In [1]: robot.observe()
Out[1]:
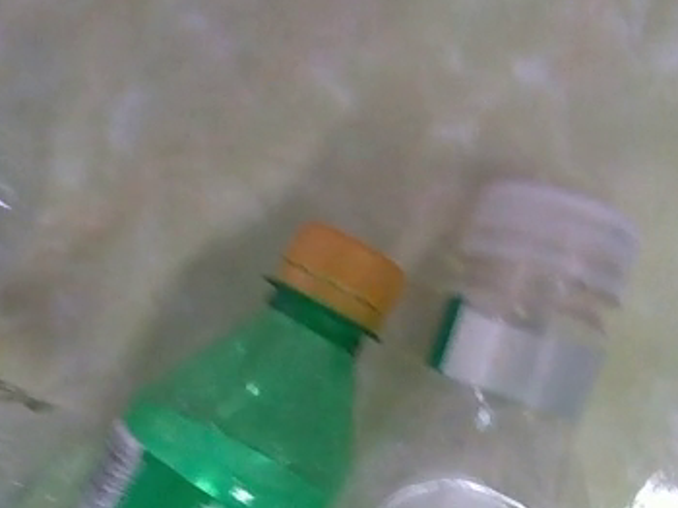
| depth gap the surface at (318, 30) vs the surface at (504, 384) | 0.054 m |
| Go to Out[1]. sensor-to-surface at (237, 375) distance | 0.170 m |
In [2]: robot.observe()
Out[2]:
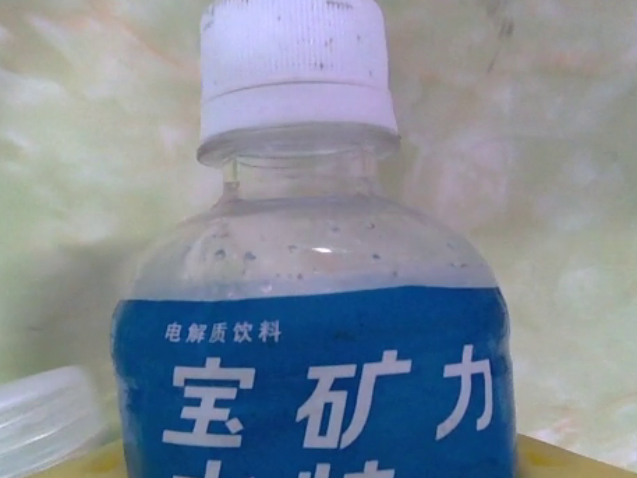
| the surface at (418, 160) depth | 0.172 m |
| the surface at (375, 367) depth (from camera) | 0.062 m |
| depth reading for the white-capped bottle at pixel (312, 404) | 0.061 m |
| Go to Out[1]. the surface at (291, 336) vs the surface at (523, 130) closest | The surface at (291, 336) |
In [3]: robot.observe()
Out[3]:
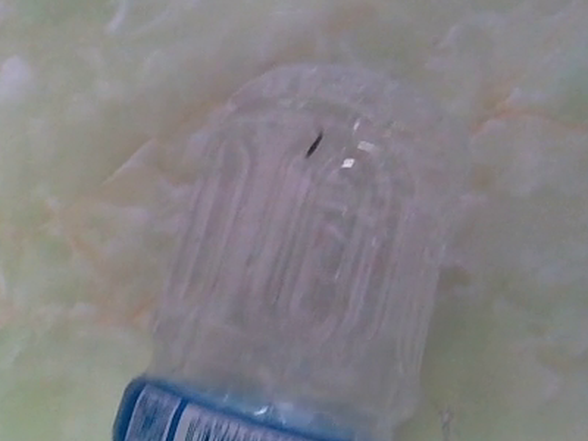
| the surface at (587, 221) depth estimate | 0.159 m |
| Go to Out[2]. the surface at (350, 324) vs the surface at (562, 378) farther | The surface at (562, 378) |
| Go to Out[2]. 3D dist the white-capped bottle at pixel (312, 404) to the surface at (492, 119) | 0.138 m |
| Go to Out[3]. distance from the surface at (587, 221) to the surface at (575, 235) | 0.005 m |
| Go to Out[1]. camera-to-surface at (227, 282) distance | 0.219 m |
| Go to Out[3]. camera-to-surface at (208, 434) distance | 0.099 m |
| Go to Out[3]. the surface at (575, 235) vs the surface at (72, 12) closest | The surface at (575, 235) |
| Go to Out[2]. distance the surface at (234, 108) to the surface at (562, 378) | 0.143 m |
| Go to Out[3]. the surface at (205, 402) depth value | 0.103 m |
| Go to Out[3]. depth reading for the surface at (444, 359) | 0.155 m |
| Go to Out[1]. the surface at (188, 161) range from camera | 0.225 m |
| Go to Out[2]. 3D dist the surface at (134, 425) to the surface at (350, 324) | 0.030 m |
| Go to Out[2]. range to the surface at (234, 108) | 0.081 m |
